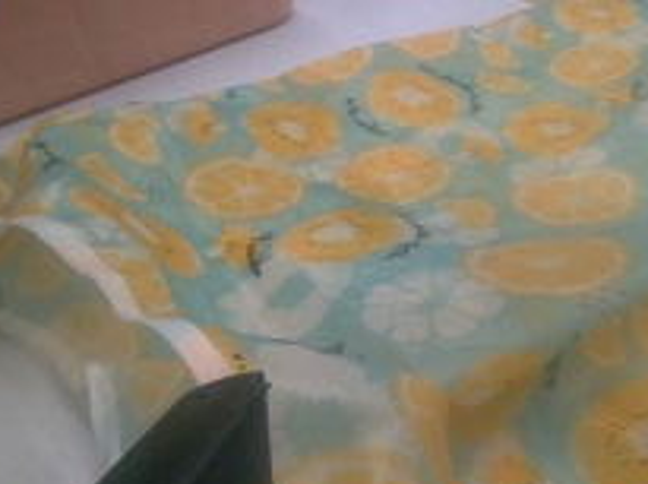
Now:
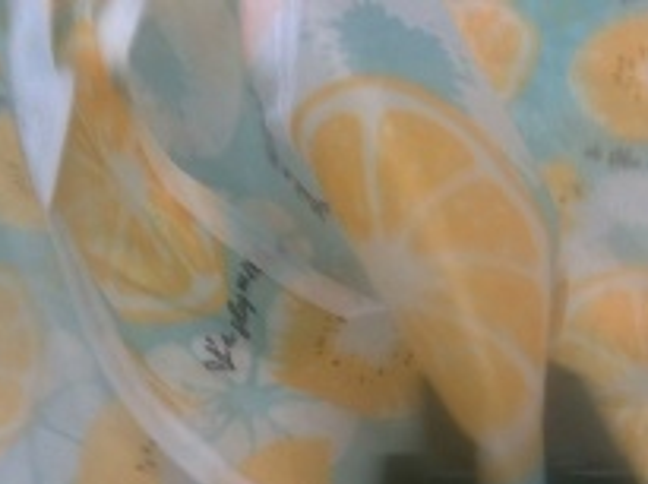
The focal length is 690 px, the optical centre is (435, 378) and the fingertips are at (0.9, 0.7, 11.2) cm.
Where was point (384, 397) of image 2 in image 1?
[424, 405]
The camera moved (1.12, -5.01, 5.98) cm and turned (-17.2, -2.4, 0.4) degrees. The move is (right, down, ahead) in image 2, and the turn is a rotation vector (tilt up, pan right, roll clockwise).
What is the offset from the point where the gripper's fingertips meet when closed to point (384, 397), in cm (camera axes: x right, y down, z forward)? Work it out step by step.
Same point in image 1: (424, 405)
Lens distortion: small
With the camera's turn undone = (424, 405) rotated by (17.2, 2.4, -0.4) degrees = (453, 194)
Parallax in y = 194 − 397 = -203 px
Pixels from centre = 194 − 378 = -184 px
Depth = (focal length × move down − pixels from centre × move ahead) / parallax = (690 × (-5.01) − (-184) × 5.98) / (-203) = (-3456.9 − (-1100.32)) / (-203) = -2356.58 / (-203) = 11.6 cm
Right of the camera = (x − centre x) × depth / focal length = (384 − 435) × 11.6 / 690 = -0.9 cm
Down from the camera = (y − centre y) × depth / focal length = (397 − 378) × 11.6 / 690 = 0.3 cm
From the fingertips = (right, down, depth) − fingertips = (-0.9, 0.3, 11.6) − (0.9, 0.7, 11.2) = (-1.8, -0.4, 0.4) cm
Between the fingers? yes
